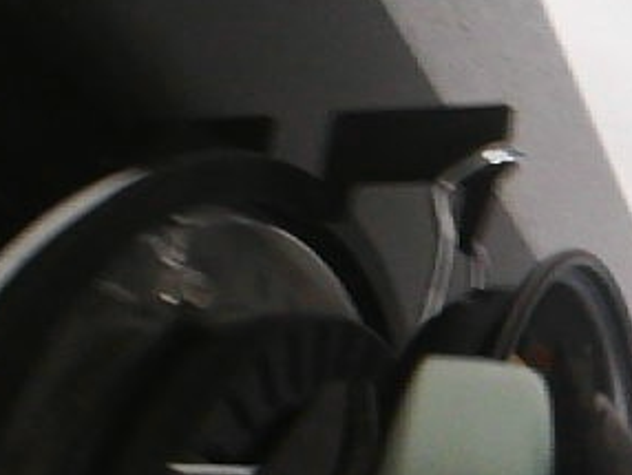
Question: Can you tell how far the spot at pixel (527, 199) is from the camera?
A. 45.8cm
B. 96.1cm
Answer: A

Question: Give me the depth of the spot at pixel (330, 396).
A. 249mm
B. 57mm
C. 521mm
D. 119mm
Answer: D

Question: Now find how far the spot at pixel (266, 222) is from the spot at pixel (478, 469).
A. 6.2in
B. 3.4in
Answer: A

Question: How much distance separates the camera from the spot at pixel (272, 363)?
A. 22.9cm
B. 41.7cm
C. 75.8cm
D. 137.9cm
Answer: A

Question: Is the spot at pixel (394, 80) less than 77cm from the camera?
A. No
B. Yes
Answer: B

